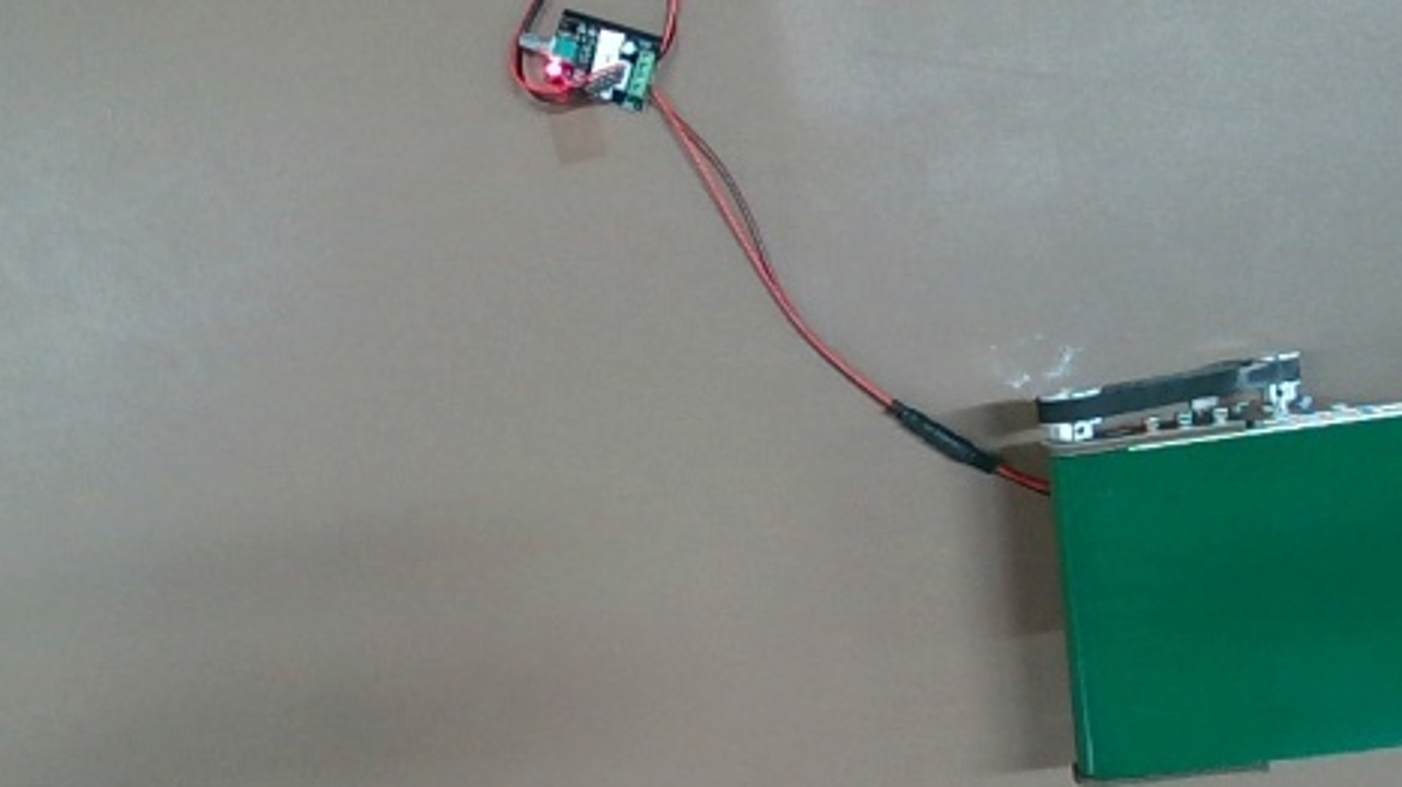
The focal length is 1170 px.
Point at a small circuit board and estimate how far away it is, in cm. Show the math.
Position in the image: (613, 58)
Opposite edges: (551, 43), (653, 77)
Apparent span = sqrt((653 - 551)^2 + (77 - 43)^2) = 108 px
Actual span: about 5.1 cm
Distance from the camera = focal length * actual span / apparent span = 1170 * 5.1 / 108 = 55.2 cm
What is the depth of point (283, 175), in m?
0.572
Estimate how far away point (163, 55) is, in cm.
56.7
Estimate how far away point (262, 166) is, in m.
0.573
